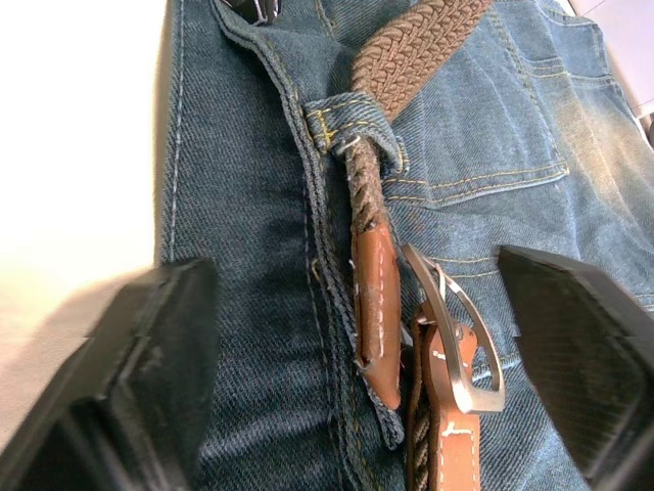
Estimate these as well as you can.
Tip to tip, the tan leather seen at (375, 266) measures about 4.0 cm.
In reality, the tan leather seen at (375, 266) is 1.0 cm wide.
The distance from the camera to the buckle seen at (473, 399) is 9.4 cm.
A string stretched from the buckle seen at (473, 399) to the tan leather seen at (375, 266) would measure 3.8 cm.
